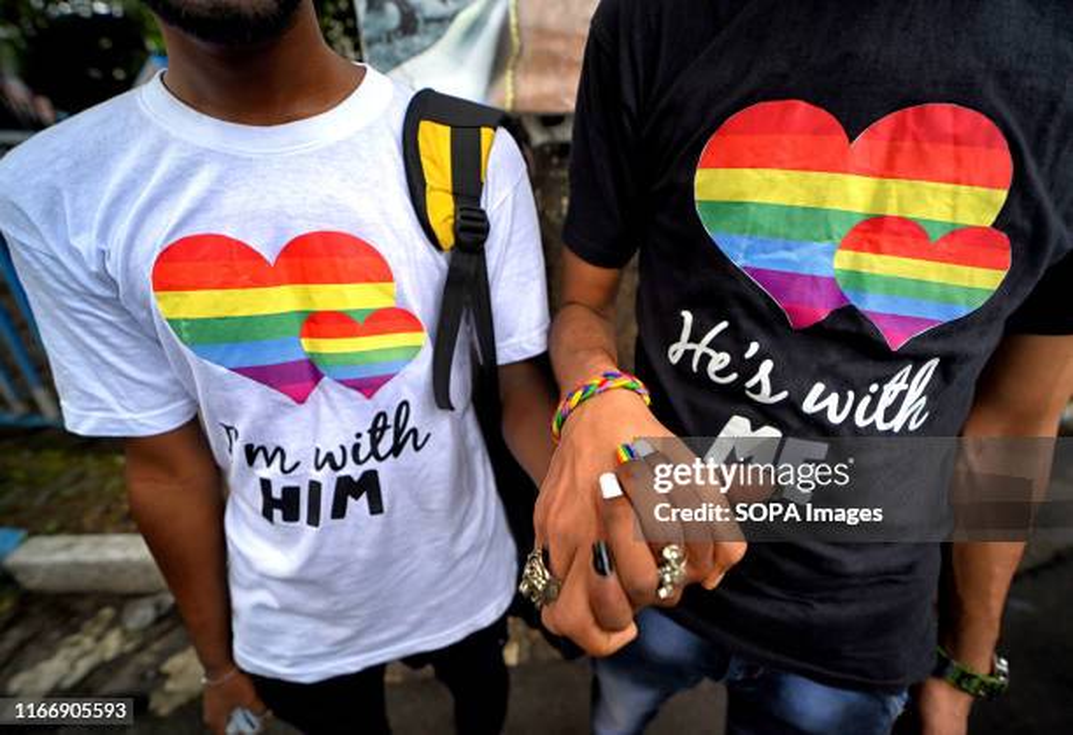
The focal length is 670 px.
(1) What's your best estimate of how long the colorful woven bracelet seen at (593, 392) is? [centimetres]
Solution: 6.6cm.
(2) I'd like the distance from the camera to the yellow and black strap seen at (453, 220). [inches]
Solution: 21.4in.
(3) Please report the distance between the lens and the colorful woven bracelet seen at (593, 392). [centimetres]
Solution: 46.9cm.
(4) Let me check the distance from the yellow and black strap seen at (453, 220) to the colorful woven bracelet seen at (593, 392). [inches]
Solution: 7.4in.
